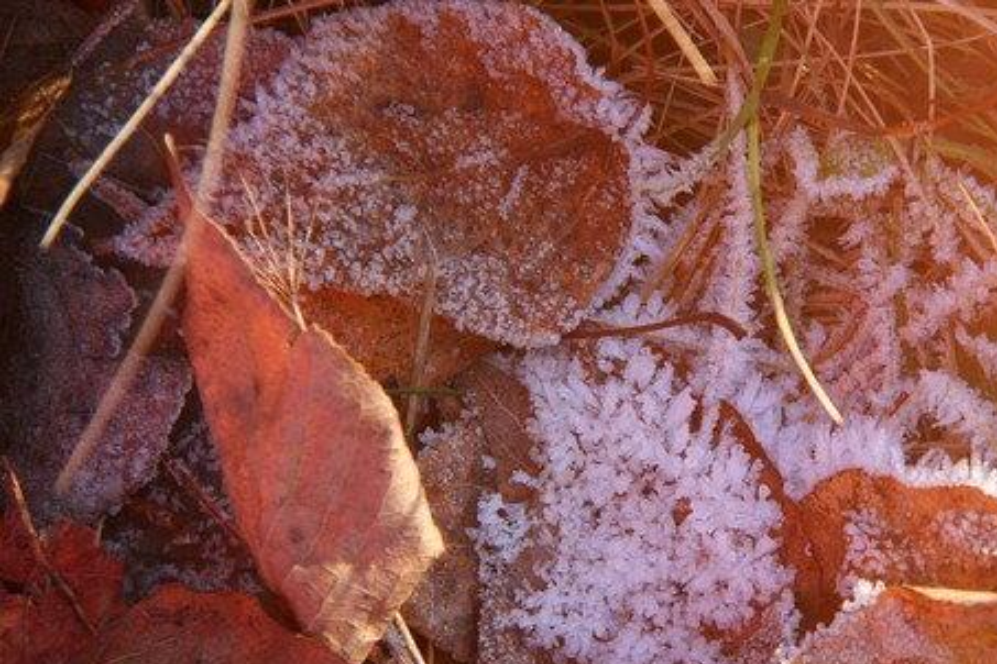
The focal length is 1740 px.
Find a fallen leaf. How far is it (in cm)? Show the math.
Location: (307, 456)
Edges: (192, 218), (381, 636)
Apparent size = sqrt((381 - 192)^2 + (636 - 218)^2) = 459 px
Actual size: about 5.1 cm
Distance from the camera = focal length * actual size / apparent size = 1740 * 5.1 / 459 = 19.3 cm
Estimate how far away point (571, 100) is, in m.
0.22
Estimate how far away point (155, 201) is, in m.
0.21
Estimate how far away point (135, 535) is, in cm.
21.4
